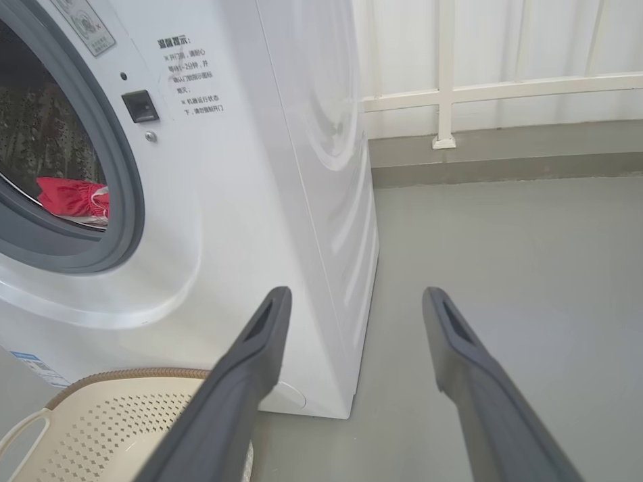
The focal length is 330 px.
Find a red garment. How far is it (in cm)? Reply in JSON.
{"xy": [71, 198], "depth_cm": 39.4}
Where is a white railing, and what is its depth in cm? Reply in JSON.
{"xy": [552, 85], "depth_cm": 82.3}
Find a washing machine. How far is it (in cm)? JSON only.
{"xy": [173, 102], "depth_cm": 20.7}
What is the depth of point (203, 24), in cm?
17.8
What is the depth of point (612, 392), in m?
0.420
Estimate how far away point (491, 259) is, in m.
0.663
